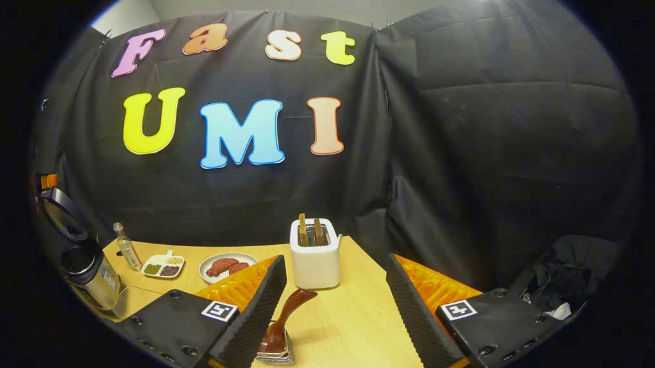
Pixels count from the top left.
How far from pixel <361, 240> is pixel <186, 272>, in cm? 83.3 cm
Give me the depth of pixel <186, 272>. Use cm. 50.0 cm
How far into the scene is pixel <455, 106>, counting from the camera, in cm? 64.9 cm
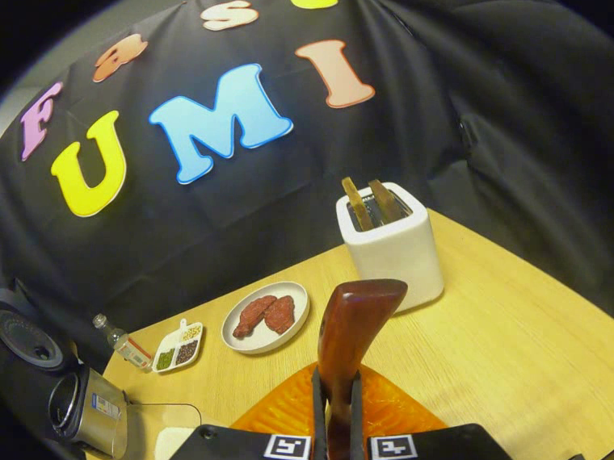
How far from pixel <334, 364> is pixel <371, 68>, in cm? 91.7 cm
Give me the depth of pixel <177, 234>. Use cm. 72.8 cm
How far into the scene is pixel <376, 111>, counting from the camera, in cm? 73.2 cm
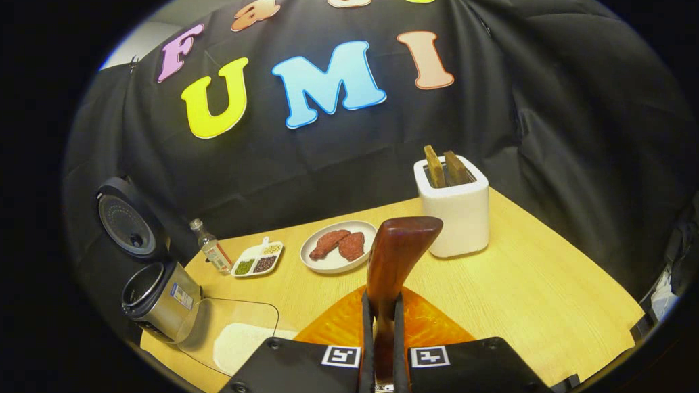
How far from pixel <284, 73> is pixel <210, 272>, in cm? 83.0 cm
Give me the depth of pixel <318, 281>. Use cm. 43.9 cm
How far into the scene is pixel <399, 257>, counting from the camera, in cm? 9.3 cm
